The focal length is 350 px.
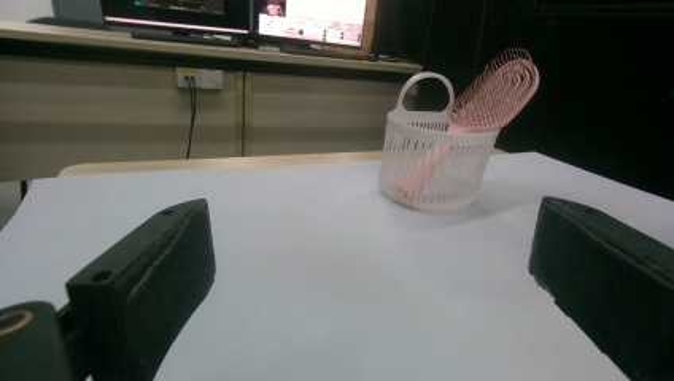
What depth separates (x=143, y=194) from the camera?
34.6cm

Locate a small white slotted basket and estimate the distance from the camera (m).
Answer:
[436, 164], 0.359 m

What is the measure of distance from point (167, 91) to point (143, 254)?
1.453 metres

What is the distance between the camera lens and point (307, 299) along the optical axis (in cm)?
24.2

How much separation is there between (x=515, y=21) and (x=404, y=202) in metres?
1.183

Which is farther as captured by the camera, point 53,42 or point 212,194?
point 53,42

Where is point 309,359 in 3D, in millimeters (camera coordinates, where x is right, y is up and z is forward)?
(-17, -98, 198)

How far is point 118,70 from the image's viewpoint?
122.1 centimetres

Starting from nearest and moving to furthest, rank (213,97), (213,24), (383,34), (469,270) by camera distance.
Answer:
(469,270), (213,97), (213,24), (383,34)

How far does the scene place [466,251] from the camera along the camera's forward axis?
1.057 ft

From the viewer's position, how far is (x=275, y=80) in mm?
1504

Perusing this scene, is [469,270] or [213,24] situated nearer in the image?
[469,270]

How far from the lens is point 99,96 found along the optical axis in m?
1.232

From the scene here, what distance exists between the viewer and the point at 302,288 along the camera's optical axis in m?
0.252

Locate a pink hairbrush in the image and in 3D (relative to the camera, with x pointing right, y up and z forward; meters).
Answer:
(491, 96), at (0.177, 0.109, 0.396)

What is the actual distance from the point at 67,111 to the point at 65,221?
1.212 metres

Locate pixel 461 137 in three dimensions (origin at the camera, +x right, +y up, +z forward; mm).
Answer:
(125, 54, 347)

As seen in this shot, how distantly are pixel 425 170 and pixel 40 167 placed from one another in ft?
4.838

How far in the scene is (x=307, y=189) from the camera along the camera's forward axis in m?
0.401
